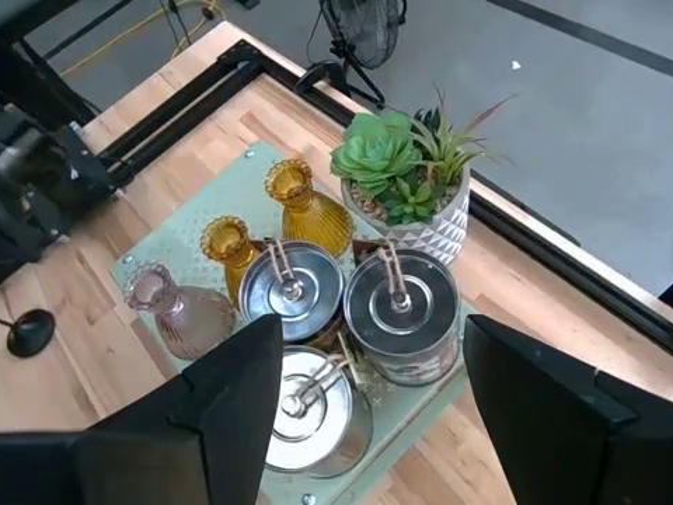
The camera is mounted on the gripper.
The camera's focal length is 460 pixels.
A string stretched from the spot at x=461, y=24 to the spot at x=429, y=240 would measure 1.898 meters.
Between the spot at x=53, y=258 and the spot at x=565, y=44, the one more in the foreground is the spot at x=53, y=258.
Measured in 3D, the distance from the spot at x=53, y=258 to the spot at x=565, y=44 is 1.923 meters.
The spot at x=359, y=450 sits 0.325 meters from the camera.
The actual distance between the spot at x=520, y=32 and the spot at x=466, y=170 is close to 1.777 meters.
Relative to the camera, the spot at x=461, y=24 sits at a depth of 2.002 meters.
